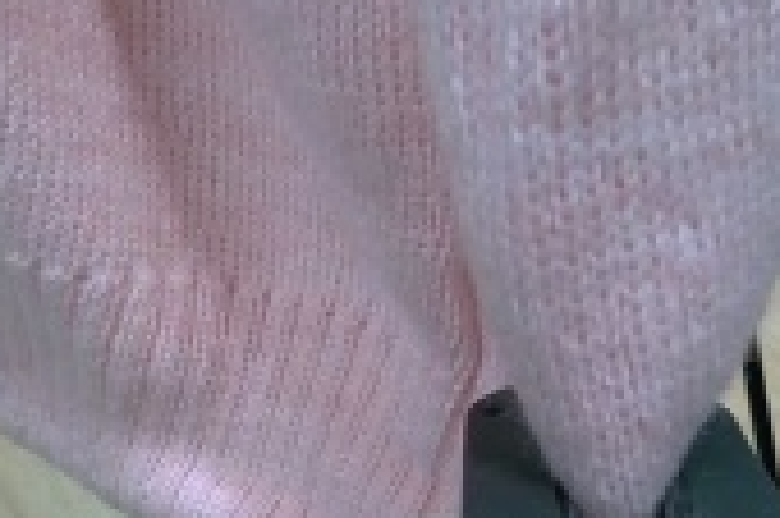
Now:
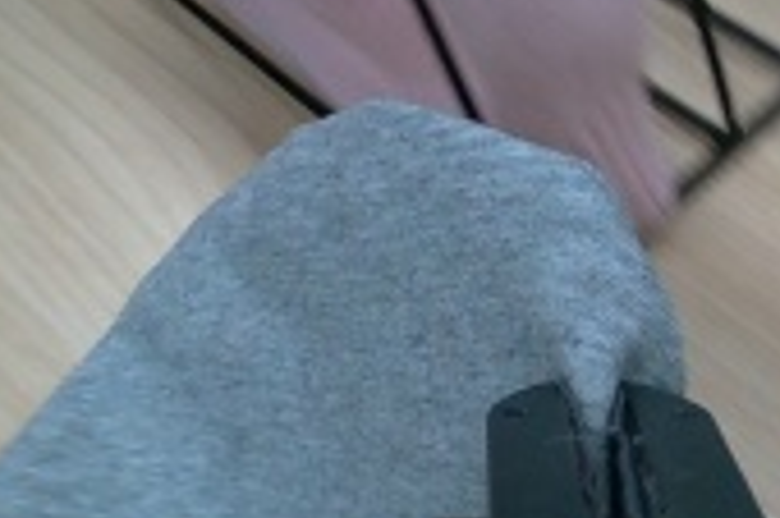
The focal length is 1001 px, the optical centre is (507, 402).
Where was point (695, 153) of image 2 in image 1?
out of view
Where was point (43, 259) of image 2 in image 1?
out of view
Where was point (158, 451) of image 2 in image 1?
out of view
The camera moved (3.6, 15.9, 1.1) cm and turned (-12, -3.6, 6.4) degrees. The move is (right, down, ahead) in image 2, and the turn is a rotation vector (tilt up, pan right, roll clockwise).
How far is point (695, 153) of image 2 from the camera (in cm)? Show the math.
Same point in image 1: out of view, so can't triangulate
Estimated depth ≈ 24.8 cm
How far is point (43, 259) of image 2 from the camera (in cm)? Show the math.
Same point in image 1: out of view, so can't triangulate
Estimated depth ≈ 25.1 cm
